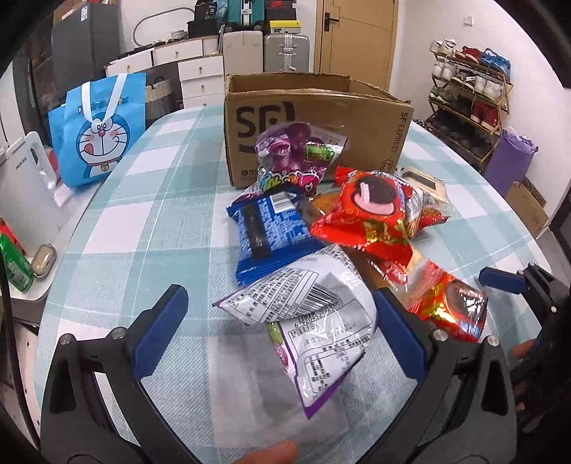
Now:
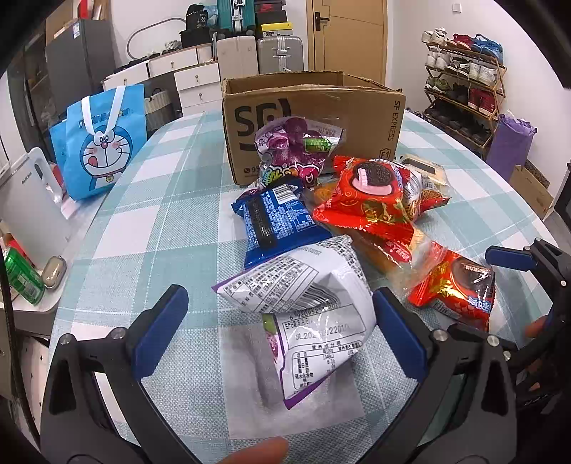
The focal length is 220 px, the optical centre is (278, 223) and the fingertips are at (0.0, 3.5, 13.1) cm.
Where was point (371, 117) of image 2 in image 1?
[376, 127]
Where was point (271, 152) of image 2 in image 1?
[272, 158]
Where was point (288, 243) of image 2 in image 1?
[282, 255]
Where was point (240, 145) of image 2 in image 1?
[240, 146]
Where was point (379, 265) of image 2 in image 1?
[373, 284]
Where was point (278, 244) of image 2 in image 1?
[272, 255]
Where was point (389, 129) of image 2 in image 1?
[393, 140]
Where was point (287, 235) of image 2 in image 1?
[282, 247]
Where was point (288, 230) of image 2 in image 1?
[283, 241]
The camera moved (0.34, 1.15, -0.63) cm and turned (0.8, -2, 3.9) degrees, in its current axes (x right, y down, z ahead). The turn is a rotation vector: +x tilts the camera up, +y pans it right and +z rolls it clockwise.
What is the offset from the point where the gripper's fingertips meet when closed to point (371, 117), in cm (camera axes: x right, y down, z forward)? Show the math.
Match in image 1: (376, 127)
Lens distortion: too large to triangulate
Depth by eye ≈ 24.4 cm
Right of the camera ≈ 12.0 cm
Down from the camera ≈ -13.8 cm
From the fingertips = (right, down, depth) - fingertips = (12.0, -13.8, 24.4) - (0.0, 3.5, 13.1) = (12.0, -17.3, 11.3) cm
Is that point where the fingertips would close? no
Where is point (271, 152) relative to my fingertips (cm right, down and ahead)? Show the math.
Match in image 1: (272, 158)
Lens distortion: small
Without the rotation = (272, 158) rotated by (-0.8, 2, -3.9) degrees = (275, 162)
Disparity in y = 162 - 152 = 10 px
Pixels from centre = 162 - 223 = -61 px
Depth = (focal length × move down - pixels from centre × move ahead) / disparity = (220 × 1.15 - (-61) × (-0.63)) / 10 = (253 - 38.43) / 10 = 214.57 / 10 = 21.5 cm
Right of the camera ≈ -0.7 cm
Down from the camera ≈ -7.2 cm
From the fingertips = (right, down, depth) - fingertips = (-0.7, -7.2, 21.5) - (0.0, 3.5, 13.1) = (-0.7, -10.7, 8.4) cm
Is that point where the fingertips would close? no
